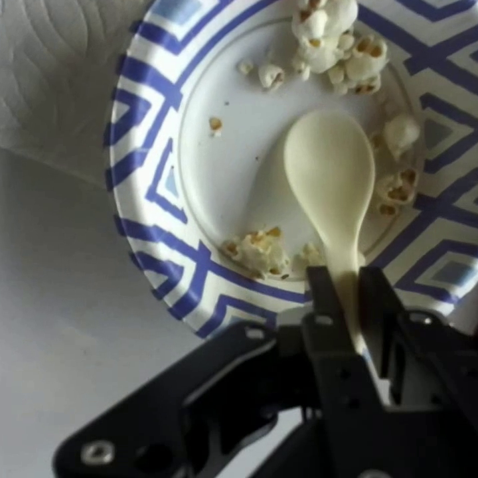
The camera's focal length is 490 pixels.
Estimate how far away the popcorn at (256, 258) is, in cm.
18.8
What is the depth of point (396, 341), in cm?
12.7
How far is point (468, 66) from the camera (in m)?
0.180
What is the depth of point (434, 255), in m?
0.197
